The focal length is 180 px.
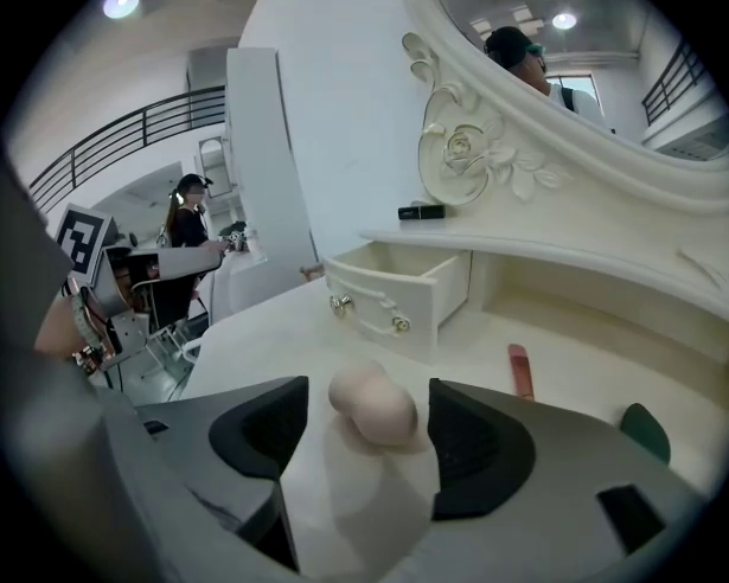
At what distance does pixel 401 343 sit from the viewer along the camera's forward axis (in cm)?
14.4

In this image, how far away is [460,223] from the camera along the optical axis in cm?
19.5

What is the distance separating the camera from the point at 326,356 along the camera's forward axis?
6.65 inches

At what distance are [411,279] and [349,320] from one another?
0.10 m

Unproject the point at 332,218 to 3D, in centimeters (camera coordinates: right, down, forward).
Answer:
(-12.2, -27.6, 64.3)

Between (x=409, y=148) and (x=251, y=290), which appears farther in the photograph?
(x=251, y=290)

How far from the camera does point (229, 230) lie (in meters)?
1.78

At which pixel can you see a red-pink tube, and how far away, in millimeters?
(519, 371), 102 millimeters

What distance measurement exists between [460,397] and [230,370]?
22.3 centimetres

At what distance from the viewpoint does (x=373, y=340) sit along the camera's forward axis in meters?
0.17

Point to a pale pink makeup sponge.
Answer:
[372,404]

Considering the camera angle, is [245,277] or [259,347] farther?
[245,277]

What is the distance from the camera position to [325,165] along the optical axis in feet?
1.74

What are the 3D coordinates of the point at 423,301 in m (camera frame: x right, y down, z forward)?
(0.039, 0.007, 0.115)

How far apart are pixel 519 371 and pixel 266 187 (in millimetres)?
959

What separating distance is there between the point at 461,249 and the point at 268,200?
0.85 metres

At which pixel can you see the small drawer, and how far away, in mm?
(394,298), 129 mm

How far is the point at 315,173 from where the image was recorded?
60.4 cm

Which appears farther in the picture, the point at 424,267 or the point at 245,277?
the point at 245,277

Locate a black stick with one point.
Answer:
(422, 212)

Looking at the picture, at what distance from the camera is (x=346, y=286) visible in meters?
0.17
